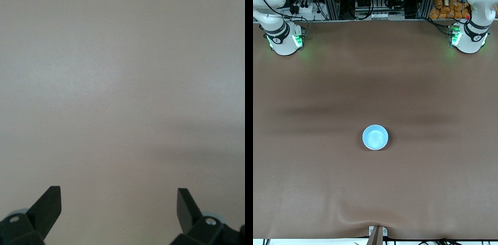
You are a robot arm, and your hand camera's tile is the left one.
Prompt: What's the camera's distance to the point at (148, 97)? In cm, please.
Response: Close to 59.9 cm.

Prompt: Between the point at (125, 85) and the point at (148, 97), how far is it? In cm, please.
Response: Roughly 7.8 cm in a straight line.

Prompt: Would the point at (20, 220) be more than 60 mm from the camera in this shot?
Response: yes

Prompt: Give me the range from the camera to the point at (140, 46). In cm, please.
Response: Around 58.4 cm.

